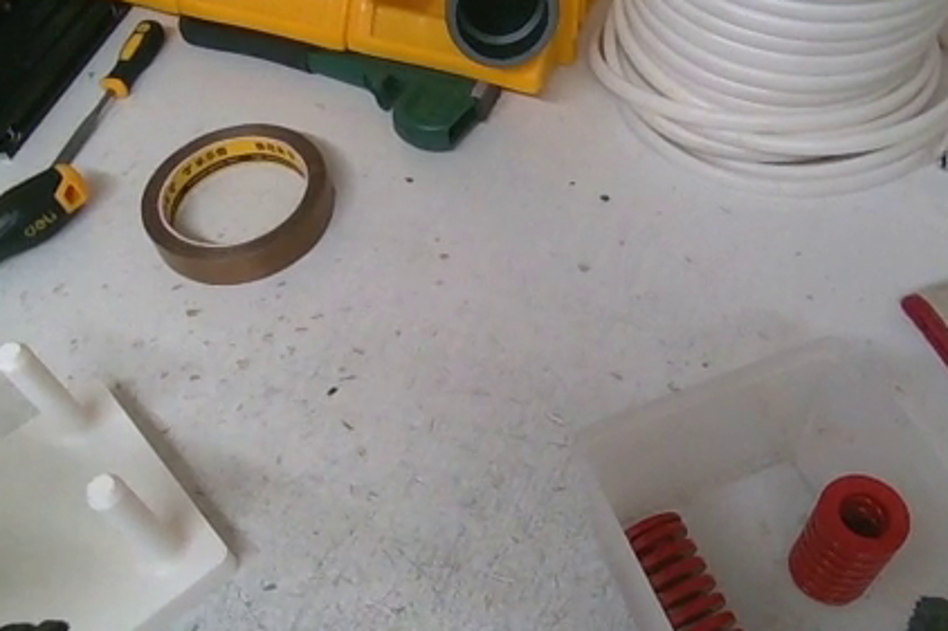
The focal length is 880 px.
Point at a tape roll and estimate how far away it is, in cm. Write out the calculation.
Pixel: (216, 266)
Opposite edges: (149, 234), (328, 175)
Apparent size = sqrt((328 - 149)^2 + (234 - 175)^2) = 188 px
True size ≈ 9.6 cm
Distance from the camera = focal length * true size / apparent size = 880 * 9.6 / 188 = 44.9 cm
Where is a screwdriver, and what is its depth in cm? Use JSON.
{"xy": [32, 209], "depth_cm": 45.3}
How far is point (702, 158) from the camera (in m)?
0.454
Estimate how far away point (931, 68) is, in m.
0.440
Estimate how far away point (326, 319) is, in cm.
42.5
